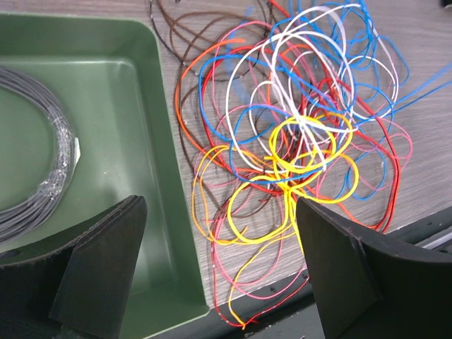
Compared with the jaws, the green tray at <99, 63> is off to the left.
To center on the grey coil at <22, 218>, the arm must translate left.
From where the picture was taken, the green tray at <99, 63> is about 0.215m away.
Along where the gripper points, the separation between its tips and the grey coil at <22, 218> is 0.012m.
